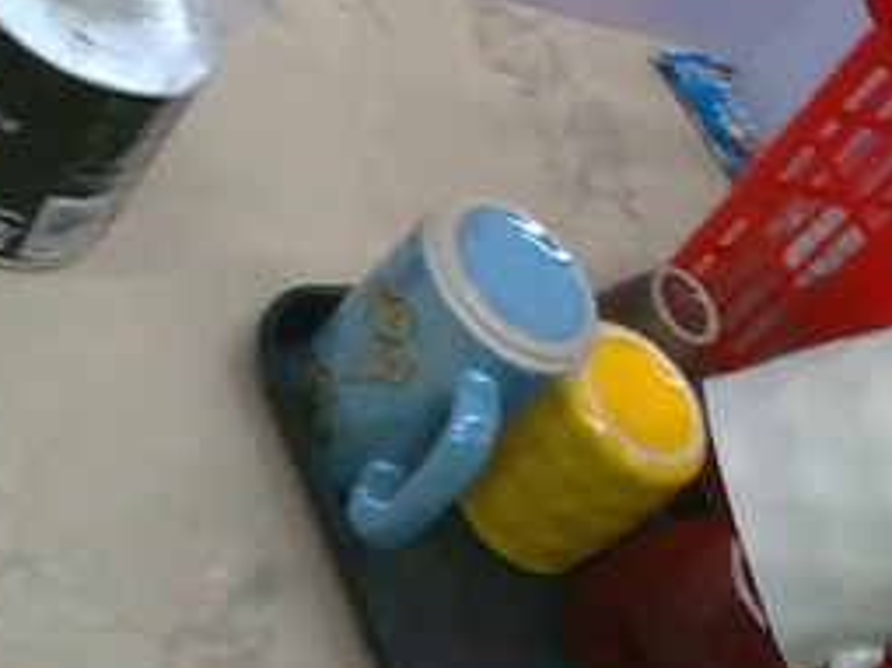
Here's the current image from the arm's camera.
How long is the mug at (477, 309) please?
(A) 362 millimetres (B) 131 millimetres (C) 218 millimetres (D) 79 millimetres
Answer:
B
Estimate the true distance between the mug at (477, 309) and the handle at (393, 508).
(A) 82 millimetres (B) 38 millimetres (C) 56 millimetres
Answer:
A
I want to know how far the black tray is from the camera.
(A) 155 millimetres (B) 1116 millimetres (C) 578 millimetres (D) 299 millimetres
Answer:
C
